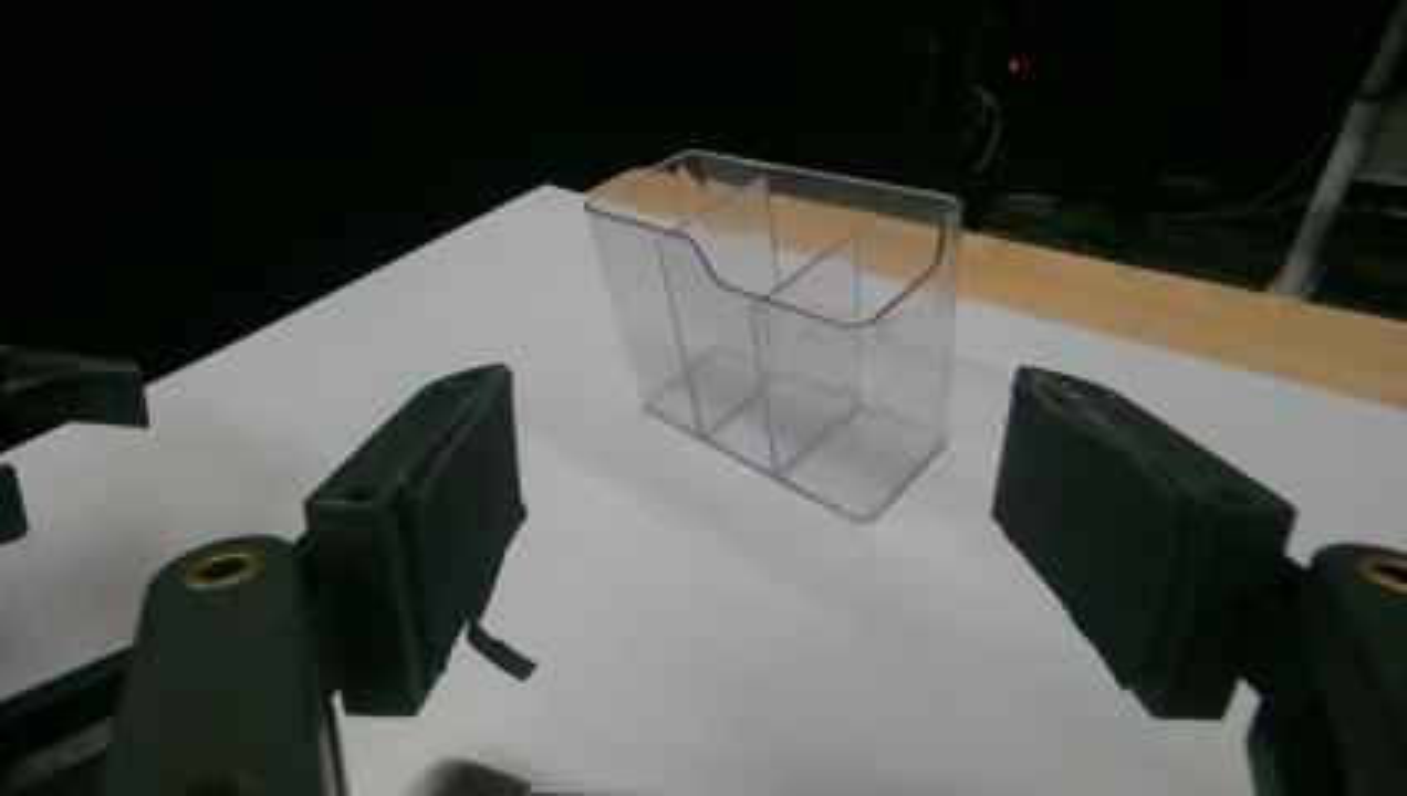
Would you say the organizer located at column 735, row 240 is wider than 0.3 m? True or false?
False.

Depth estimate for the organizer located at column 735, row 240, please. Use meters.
0.276 m.

